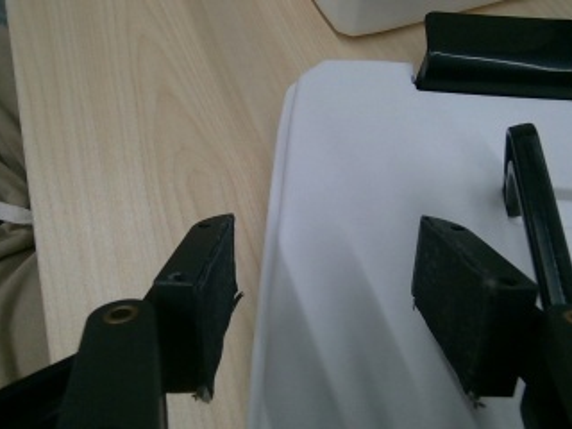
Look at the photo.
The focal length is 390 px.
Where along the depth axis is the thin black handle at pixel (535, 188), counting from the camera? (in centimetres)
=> 10.3
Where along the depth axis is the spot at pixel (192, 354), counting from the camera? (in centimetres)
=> 7.4
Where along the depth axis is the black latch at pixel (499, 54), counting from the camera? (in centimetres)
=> 15.6
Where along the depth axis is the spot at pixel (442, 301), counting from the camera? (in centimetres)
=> 8.5
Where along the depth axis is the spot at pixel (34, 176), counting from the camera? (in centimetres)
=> 17.6
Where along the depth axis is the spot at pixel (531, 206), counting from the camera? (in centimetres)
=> 9.6
